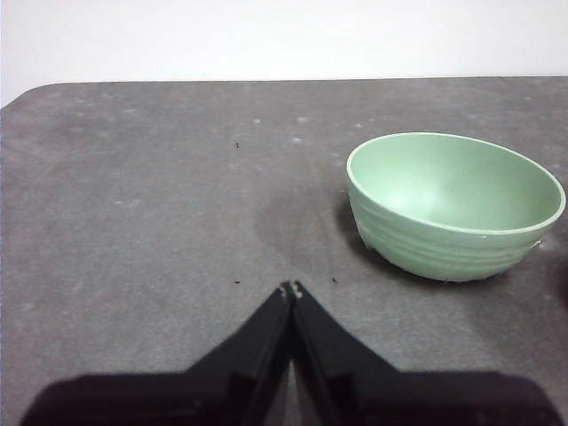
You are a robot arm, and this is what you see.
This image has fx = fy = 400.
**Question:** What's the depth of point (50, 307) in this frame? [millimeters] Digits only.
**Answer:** 279

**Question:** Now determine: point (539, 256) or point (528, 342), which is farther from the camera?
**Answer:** point (539, 256)

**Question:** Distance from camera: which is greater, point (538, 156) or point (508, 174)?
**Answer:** point (538, 156)

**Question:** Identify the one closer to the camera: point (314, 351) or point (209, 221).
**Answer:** point (314, 351)

